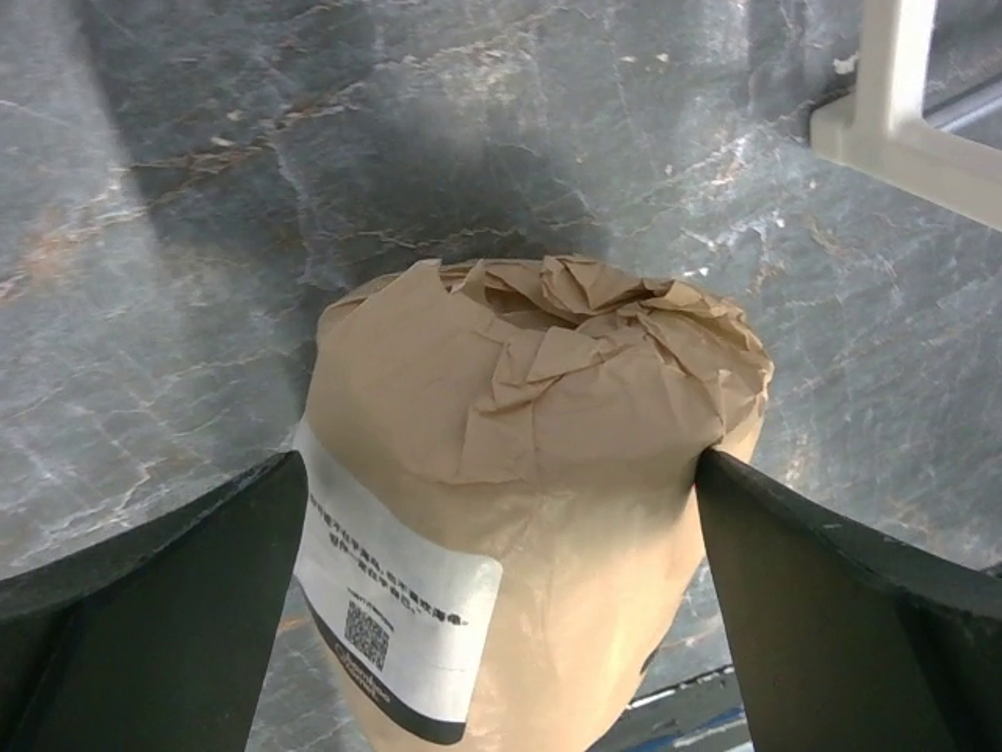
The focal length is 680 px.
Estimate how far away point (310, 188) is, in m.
0.178
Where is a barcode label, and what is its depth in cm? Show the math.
Pixel: (367, 635)
Edge pixels: (346, 617), (386, 653)
Size in the image = sqrt((386 - 346)^2 + (653 - 617)^2) = 54 px
True size ≈ 1.2 cm
Distance from the camera = focal length * true size / size in the image = 680 * 1.2 / 54 = 15.1 cm
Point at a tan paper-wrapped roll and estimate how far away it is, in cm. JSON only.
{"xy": [528, 390], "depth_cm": 13.0}
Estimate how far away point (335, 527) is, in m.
0.149
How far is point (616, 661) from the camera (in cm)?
15.3
